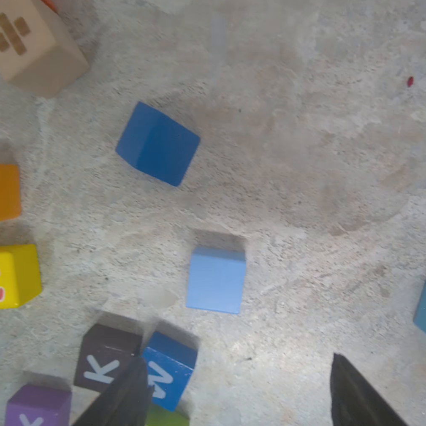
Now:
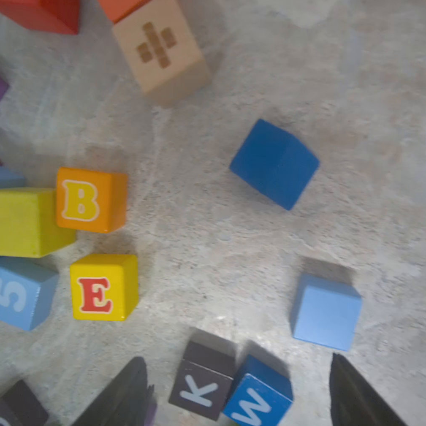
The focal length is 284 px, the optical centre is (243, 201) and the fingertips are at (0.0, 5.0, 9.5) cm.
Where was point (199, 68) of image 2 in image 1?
[64, 55]
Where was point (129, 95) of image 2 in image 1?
[12, 89]
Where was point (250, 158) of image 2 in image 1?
[133, 140]
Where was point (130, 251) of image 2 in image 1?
[29, 241]
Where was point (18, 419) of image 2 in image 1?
out of view
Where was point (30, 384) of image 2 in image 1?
out of view
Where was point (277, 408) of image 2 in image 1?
[179, 377]
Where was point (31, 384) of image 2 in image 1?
out of view
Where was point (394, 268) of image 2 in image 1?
[281, 232]
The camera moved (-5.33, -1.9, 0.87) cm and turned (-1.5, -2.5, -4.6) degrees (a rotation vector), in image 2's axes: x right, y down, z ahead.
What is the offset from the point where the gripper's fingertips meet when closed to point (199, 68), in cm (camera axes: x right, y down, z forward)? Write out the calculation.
In image 1: (64, 55)
Lens distortion: small
Without the rotation = (64, 55) rotated by (1.5, 2.5, 4.6) degrees = (91, 36)
Parallax in x = 91 - 199 = -108 px
Pixels from centre = 91 - 243 = -152 px
Depth = (focal length * move right - pixels from centre * move ahead) / parallax = (284 * (-5.33) - (-152) * 0.87) / (-108) = (-1513.72 - (-132.24)) / (-108) = -1381.48 / (-108) = 12.8 cm
Right of the camera: about -2.0 cm
Down from the camera: about -5.6 cm
From the fingertips = (right, down, depth) - fingertips = (-2.0, -5.6, 12.8) - (0.0, 5.0, 9.5) = (-2.0, -10.6, 3.3) cm
Between the fingers? no
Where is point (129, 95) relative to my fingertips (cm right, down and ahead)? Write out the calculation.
In image 1: (12, 89)
Lens distortion: small
Without the rotation = (12, 89) rotated by (1.5, 2.5, 4.6) degrees = (39, 67)
Parallax in x = 39 - 129 = -90 px
Pixels from centre = 39 - 243 = -204 px
Depth = (focal length * move right - pixels from centre * move ahead) / parallax = (284 * (-5.33) - (-204) * 0.87) / (-90) = (-1513.72 - (-177.48)) / (-90) = -1336.24 / (-90) = 14.8 cm
Right of the camera: about -5.9 cm
Down from the camera: about -5.2 cm
From the fingertips = (right, down, depth) - fingertips = (-5.9, -5.2, 14.8) - (0.0, 5.0, 9.5) = (-5.9, -10.2, 5.3) cm
Between the fingers? no
